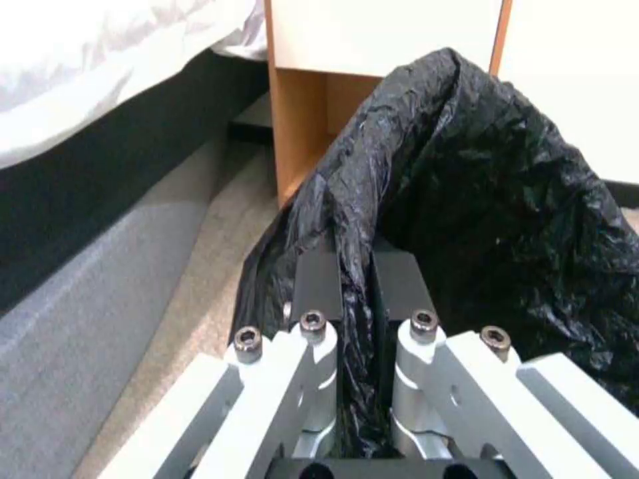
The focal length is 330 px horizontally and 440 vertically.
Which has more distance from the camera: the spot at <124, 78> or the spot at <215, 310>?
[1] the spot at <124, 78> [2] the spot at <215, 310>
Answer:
2
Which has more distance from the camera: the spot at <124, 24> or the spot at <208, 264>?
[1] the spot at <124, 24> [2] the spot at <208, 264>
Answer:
2
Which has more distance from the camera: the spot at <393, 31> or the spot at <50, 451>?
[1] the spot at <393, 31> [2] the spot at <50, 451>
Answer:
1
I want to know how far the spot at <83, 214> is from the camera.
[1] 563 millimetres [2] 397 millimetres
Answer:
2
